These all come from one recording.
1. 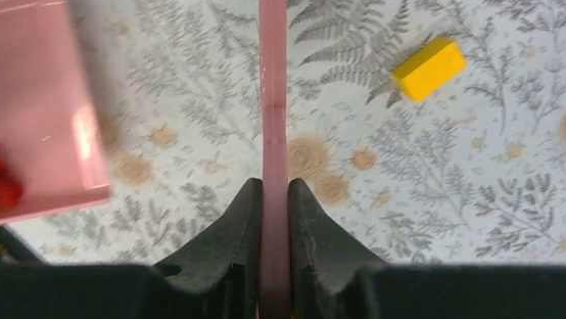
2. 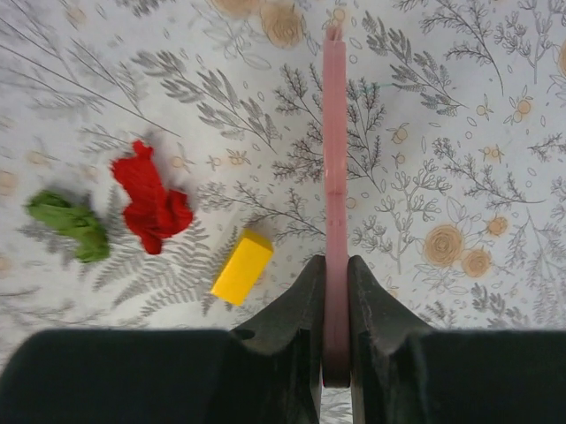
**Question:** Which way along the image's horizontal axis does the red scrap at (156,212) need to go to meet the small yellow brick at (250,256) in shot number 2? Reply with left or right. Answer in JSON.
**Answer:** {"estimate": "right"}

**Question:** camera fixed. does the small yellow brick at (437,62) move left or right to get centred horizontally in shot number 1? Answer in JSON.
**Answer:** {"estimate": "left"}

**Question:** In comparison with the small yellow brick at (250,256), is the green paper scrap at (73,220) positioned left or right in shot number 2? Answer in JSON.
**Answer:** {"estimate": "left"}

